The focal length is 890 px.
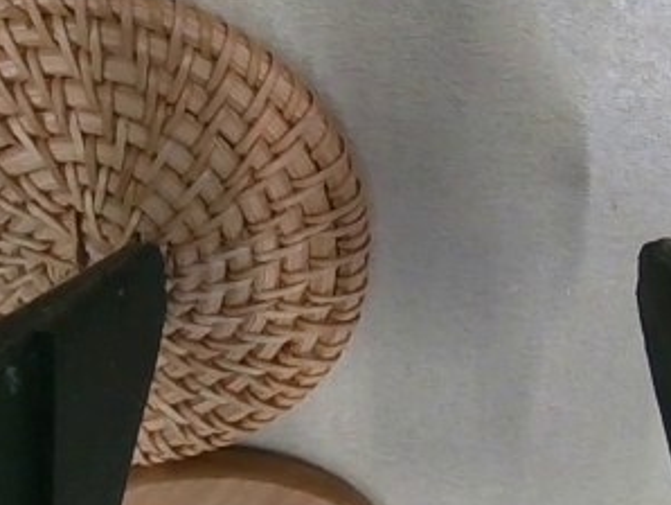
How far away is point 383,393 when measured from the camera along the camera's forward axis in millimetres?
185

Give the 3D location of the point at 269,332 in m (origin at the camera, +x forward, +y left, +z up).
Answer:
(0.168, 0.012, -0.014)

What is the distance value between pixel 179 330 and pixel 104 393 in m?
0.042

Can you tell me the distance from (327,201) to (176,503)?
79 mm

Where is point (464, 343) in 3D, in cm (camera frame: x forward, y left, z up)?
(17.9, -2.6, -1.8)

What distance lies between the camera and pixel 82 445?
11.8 cm

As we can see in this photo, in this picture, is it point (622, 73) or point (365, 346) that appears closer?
point (622, 73)

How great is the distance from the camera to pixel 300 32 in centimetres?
14.0

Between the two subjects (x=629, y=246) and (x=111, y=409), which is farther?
(x=629, y=246)

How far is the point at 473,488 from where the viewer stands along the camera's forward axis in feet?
0.666

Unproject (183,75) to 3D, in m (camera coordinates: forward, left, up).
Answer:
(0.138, 0.023, 0.028)

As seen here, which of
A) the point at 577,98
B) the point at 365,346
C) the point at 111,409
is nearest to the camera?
the point at 111,409

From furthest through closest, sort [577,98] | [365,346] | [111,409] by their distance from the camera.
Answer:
[365,346] → [577,98] → [111,409]

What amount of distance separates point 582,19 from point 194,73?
0.209ft

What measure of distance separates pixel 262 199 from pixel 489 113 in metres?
0.042

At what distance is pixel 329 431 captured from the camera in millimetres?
190

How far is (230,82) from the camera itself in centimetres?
13.9

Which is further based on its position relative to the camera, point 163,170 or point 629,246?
point 629,246

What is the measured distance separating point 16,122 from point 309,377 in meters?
0.072

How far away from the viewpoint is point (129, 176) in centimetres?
14.8

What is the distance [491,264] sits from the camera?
168 mm

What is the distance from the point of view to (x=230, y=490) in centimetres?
19.0
